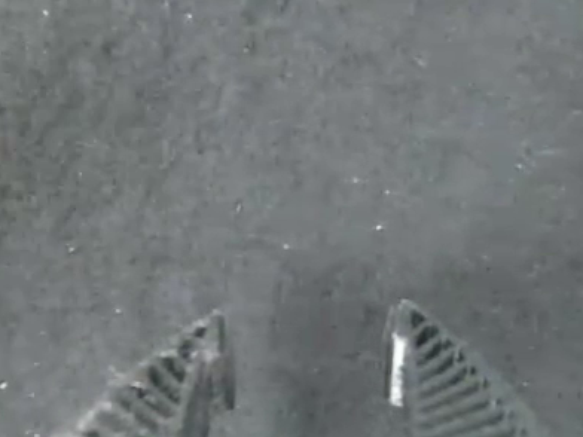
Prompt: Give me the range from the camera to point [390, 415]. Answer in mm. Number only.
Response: 144

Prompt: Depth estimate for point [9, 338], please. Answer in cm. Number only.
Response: 14.6

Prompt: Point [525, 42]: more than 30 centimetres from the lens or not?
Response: nope

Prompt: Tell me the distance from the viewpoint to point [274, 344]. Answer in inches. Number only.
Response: 5.7

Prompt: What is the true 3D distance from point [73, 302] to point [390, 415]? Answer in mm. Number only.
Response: 73

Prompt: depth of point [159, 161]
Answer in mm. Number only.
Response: 150

